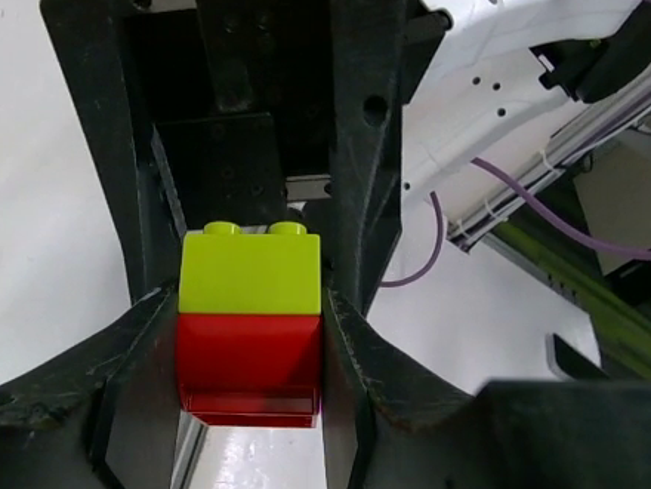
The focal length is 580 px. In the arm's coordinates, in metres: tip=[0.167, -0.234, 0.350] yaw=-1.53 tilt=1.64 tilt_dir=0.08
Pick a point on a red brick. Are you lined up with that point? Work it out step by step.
Red brick: at (250, 388)
Going straight down, the gripper lands at: (251, 298)
Error right in the picture ≈ 0.000 m
Error up in the picture ≈ -0.027 m
Picture right, in the arm's axes = (cos(yaw), sin(yaw)) = (cos(-1.53), sin(-1.53)) = (0.041, -0.999)
Picture up, in the arm's axes = (-sin(yaw), cos(yaw)) = (0.999, 0.041)
Move = error right × picture right + error up × picture up = 0.000 × (0.041, -0.999) + (-0.027) × (0.999, 0.041) = (-0.027, -0.001) m
Target = tip + move = (0.167, -0.234) + (-0.027, -0.001) = (0.140, -0.235) m
Length of the move = √((-0.027)² + (-0.001)²) = 0.027 m
Lined up (within 0.02 m)? 0.027 ≥ 0.02, so no
